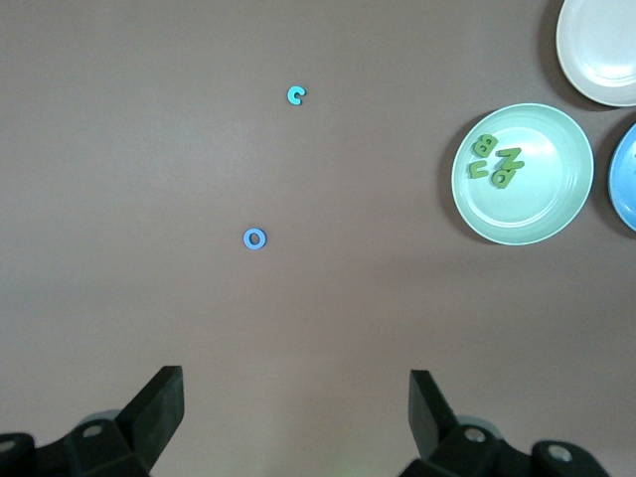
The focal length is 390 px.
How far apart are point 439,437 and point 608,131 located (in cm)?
61.6

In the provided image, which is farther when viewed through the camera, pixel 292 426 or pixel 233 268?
pixel 292 426

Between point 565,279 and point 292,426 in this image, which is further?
point 292,426

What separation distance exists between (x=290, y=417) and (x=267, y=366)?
0.333 feet

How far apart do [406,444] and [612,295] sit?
1.337ft

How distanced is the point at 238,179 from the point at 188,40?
206 millimetres

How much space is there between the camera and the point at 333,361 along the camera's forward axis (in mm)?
627

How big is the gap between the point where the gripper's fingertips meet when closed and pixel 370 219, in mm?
437

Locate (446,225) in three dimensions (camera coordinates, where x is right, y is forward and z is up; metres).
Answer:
(0.189, 0.580, 0.027)

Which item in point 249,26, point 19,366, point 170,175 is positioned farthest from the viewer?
point 19,366

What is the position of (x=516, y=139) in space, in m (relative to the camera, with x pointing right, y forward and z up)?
(0.280, 0.549, 0.148)

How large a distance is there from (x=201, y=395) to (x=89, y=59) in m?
0.547

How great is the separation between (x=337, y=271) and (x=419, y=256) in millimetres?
129

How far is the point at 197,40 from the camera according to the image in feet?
1.778

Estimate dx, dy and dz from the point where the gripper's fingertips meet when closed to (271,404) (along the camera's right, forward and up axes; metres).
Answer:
(-0.073, 0.481, -0.210)

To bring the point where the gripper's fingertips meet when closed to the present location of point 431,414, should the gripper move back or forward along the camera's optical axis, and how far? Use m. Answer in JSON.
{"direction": "back", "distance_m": 0.046}

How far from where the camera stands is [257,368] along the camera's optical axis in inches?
24.95

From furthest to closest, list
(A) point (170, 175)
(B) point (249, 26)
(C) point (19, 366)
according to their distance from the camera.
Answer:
1. (C) point (19, 366)
2. (A) point (170, 175)
3. (B) point (249, 26)

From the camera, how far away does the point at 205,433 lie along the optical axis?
660 mm

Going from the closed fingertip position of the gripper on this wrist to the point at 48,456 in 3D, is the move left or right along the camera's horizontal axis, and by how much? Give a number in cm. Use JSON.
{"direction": "left", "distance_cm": 6.2}

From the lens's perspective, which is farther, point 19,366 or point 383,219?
point 19,366

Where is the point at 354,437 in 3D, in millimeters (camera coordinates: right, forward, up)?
(56, 652, -332)

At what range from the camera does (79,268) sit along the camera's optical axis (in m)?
0.610

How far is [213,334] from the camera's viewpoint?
625mm

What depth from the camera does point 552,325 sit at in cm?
60.5

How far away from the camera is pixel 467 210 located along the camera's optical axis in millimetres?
559

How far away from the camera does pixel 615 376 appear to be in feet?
2.024
